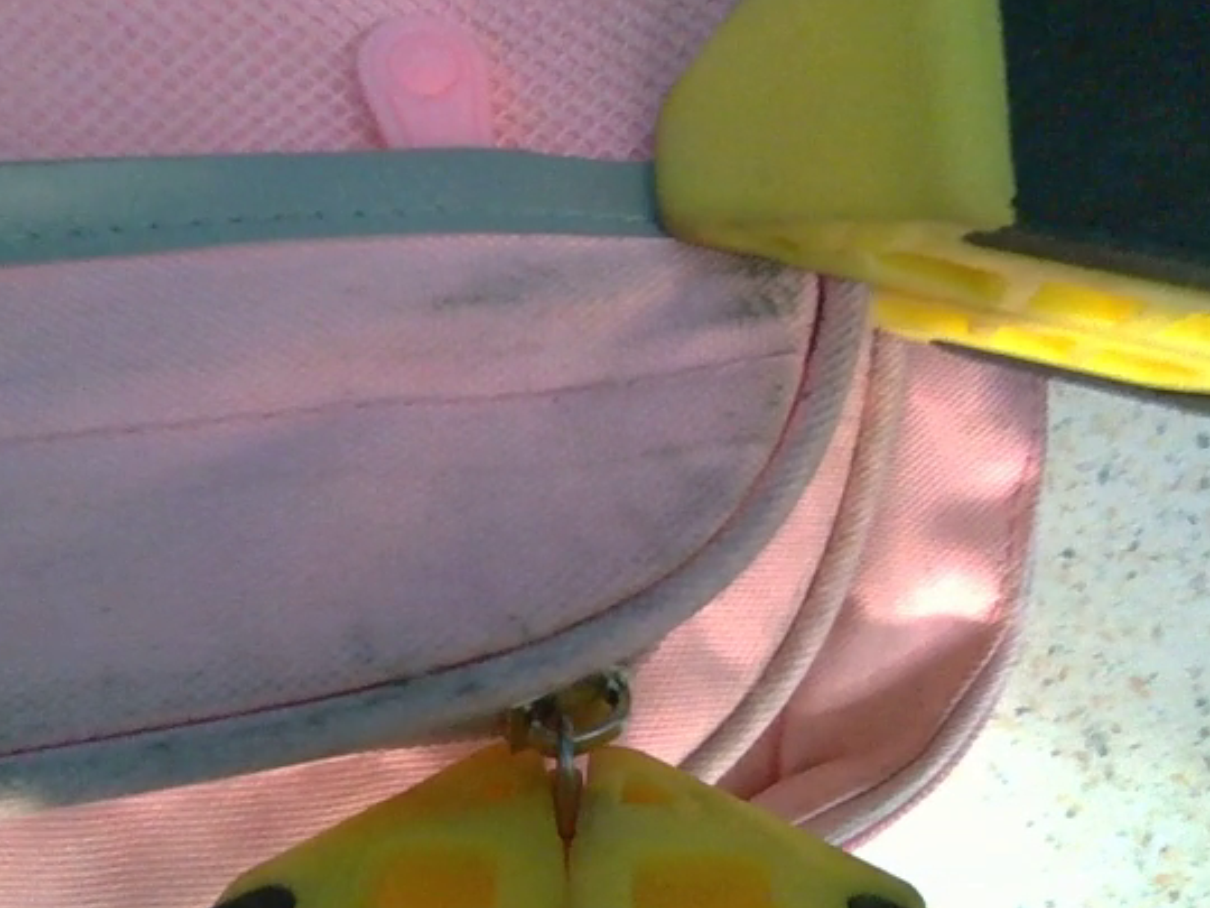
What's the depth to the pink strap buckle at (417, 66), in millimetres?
95 millimetres

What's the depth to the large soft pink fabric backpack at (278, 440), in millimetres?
96 millimetres

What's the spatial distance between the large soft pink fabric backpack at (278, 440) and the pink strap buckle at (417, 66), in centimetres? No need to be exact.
4 centimetres

